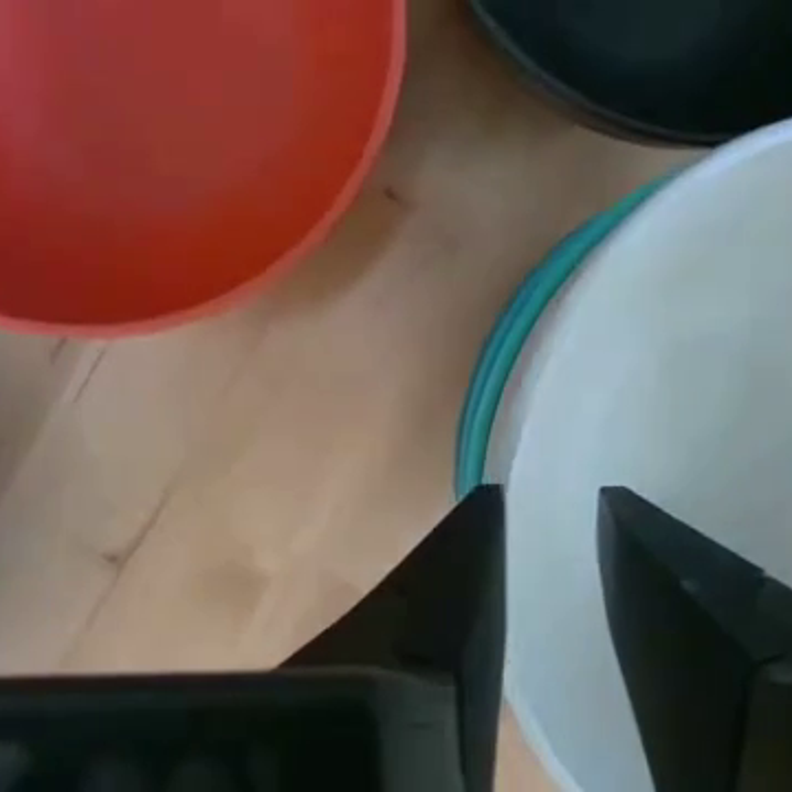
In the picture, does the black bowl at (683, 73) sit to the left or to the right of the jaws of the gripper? right
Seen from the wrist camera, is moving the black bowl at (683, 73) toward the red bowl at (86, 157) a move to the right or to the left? left
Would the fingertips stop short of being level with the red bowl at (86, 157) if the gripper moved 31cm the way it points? no
